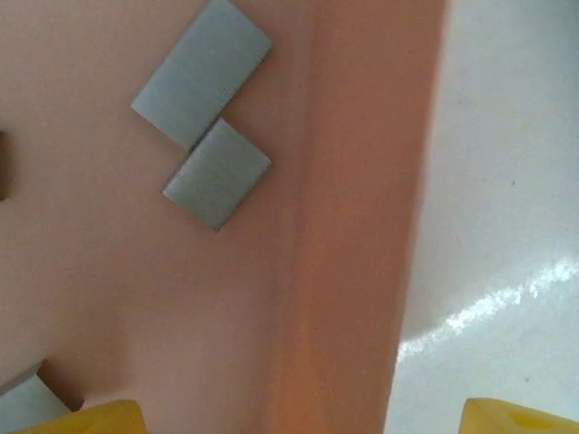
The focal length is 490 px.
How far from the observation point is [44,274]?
0.09m

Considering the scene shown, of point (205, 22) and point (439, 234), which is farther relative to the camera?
point (439, 234)

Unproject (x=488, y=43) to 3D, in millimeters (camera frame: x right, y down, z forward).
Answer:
(37, -32, 92)

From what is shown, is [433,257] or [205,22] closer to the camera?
[205,22]

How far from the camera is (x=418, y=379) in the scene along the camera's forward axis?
4.37 inches

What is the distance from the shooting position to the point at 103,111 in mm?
87

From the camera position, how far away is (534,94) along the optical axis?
0.10 m

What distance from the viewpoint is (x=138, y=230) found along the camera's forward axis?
3.69 inches

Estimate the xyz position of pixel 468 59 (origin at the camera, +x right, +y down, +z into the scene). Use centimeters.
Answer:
(3.4, -3.0, 9.2)

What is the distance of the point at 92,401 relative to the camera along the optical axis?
10.3cm

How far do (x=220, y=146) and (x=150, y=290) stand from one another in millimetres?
33

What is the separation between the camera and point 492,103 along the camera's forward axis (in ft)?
0.31

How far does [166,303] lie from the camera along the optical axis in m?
0.10

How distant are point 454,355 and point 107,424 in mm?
76

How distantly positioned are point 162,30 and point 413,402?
0.10 metres

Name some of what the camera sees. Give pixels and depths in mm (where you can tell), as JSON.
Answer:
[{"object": "tiny dark grey metal staples", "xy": [202, 69], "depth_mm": 83}, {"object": "salmon-pink rounded tray", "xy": [357, 197]}]

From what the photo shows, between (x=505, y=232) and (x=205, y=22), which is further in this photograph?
(x=505, y=232)

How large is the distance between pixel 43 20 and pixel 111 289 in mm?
49
